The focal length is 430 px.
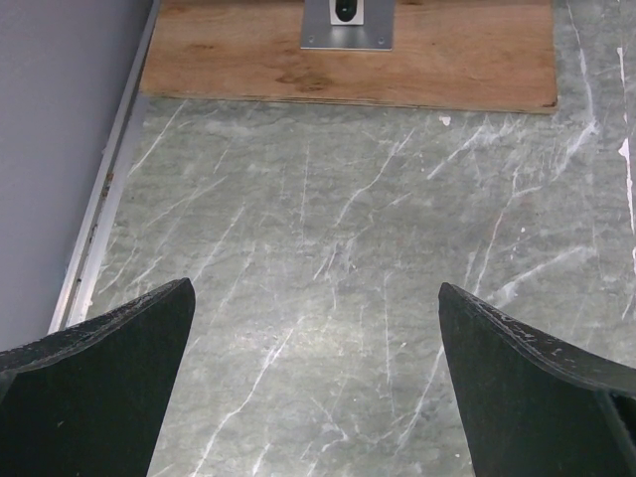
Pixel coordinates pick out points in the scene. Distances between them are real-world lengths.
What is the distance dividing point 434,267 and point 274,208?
16.5 cm

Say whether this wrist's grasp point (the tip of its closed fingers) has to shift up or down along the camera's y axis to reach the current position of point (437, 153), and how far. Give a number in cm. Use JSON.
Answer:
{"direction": "up", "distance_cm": 10.4}

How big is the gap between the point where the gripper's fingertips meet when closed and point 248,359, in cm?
26.3

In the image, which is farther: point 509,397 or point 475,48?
point 475,48

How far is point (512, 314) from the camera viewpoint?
37.7cm

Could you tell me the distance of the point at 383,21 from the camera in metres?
0.466

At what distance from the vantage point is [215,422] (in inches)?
14.77

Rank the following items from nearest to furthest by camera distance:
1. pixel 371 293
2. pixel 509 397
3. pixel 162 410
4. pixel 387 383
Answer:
pixel 509 397, pixel 162 410, pixel 387 383, pixel 371 293

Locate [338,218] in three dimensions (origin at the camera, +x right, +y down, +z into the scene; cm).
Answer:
(2.0, -2.0, 42.0)

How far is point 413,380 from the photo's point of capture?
369 mm

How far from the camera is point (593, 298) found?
374 mm

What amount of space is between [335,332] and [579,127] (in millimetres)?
320

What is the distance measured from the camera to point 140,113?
0.486 m

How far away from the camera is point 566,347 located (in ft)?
0.290

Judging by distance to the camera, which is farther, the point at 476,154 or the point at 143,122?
the point at 143,122

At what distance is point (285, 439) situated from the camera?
365mm

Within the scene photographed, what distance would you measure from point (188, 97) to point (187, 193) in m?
0.113

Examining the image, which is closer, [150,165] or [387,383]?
[387,383]

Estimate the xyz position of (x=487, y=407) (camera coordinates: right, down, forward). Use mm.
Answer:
(41, 41, 102)

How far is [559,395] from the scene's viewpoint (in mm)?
70

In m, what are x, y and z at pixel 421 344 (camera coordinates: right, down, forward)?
(0.092, 0.094, 0.377)

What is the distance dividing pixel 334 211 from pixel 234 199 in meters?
0.102

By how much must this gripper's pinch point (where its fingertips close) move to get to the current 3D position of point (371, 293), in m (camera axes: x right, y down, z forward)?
(0.050, 0.032, 0.245)

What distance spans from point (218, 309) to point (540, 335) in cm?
34.3

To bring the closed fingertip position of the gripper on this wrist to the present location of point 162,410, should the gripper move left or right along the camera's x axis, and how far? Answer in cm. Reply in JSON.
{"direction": "left", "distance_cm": 4.4}

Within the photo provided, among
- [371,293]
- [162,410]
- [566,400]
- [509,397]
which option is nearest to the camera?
[566,400]

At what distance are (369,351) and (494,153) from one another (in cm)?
23.1
